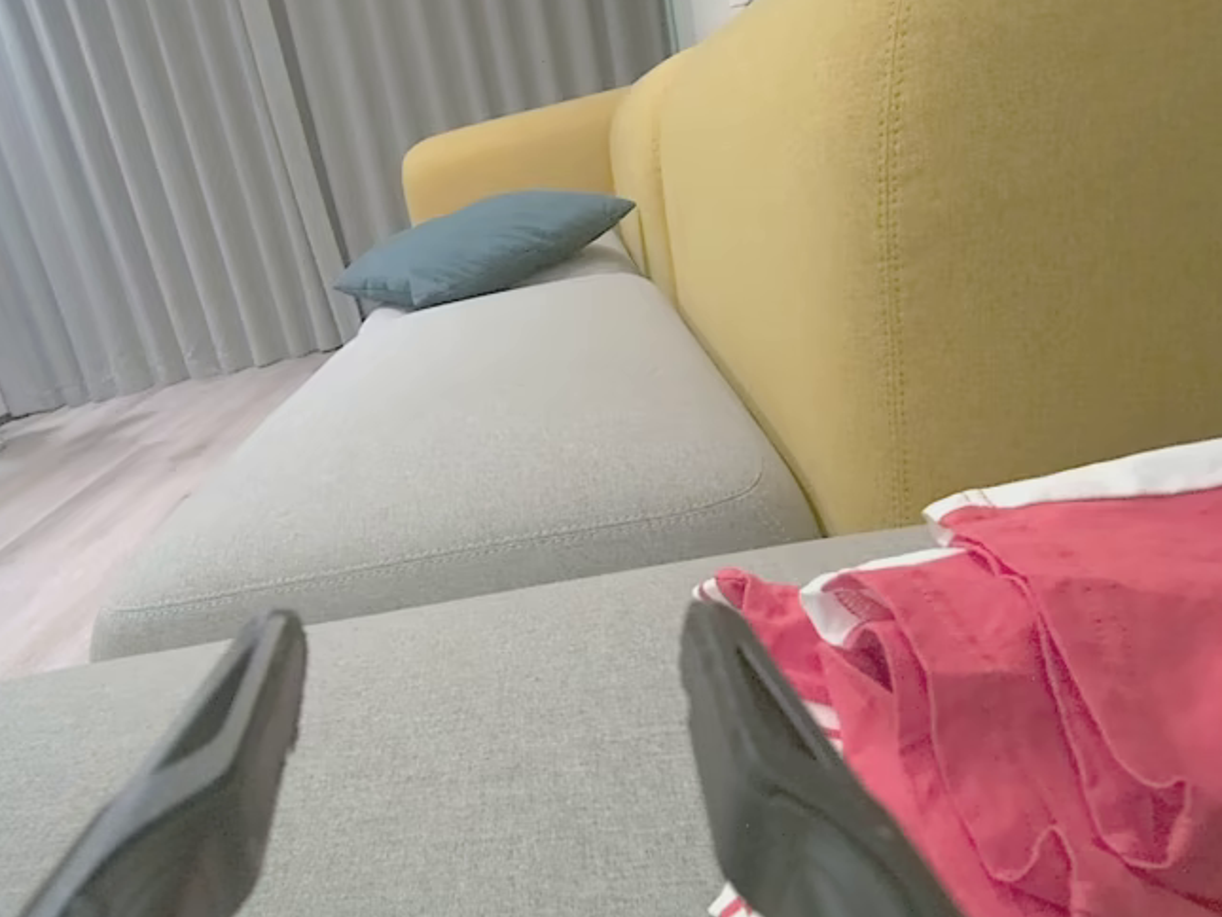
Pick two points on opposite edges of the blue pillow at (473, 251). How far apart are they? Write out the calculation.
Physical span ≈ 51.9 cm
Opposite edges: (357, 297), (611, 197)
Span in the image = √((611 - 357)² + (297 - 197)²) = 273 px
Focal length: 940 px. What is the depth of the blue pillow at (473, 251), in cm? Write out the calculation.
Depth = focal length · physical span / span in the image = 940 · 51.9 / 273 = 178.7 cm
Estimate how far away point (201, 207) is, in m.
3.72
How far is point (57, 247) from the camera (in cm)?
382.4
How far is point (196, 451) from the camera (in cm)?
269.8
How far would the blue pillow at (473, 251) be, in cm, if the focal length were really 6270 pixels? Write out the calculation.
Depth = focal length · physical span / span in the image = 6270 · 51.9 / 273 = 1192.0 cm
